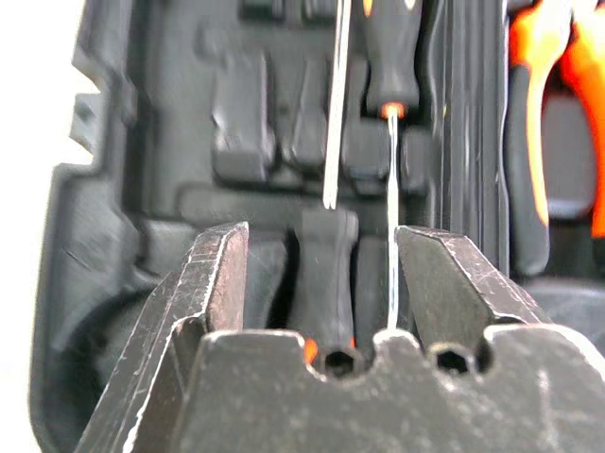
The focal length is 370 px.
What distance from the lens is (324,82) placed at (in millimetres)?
147

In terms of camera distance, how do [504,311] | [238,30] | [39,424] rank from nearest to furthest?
[504,311] < [39,424] < [238,30]

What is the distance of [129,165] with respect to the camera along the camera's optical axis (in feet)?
0.458

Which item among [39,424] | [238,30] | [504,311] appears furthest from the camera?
[238,30]

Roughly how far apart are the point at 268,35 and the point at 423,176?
88mm

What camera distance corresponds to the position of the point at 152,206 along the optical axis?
0.144 meters

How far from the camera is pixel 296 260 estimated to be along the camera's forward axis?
0.448ft

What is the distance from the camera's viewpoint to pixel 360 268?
0.137m

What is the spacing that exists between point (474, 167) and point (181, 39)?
0.131 meters

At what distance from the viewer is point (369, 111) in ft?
0.471

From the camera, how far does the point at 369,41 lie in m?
0.146

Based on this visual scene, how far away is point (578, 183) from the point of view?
0.142m

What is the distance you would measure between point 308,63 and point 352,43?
0.019 meters

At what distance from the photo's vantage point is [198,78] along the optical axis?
0.514 ft

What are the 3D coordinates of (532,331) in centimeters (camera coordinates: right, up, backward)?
(3.7, -1.7, -5.9)

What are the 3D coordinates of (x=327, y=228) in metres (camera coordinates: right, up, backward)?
(0.010, -0.002, -0.133)

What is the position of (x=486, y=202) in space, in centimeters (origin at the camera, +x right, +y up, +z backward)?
(6.7, 0.8, -13.4)

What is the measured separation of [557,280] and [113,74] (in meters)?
0.180

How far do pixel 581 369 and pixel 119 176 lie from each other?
0.140m

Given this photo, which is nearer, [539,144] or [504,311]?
[504,311]

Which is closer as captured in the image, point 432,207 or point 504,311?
point 504,311

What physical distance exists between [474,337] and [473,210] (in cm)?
7.6
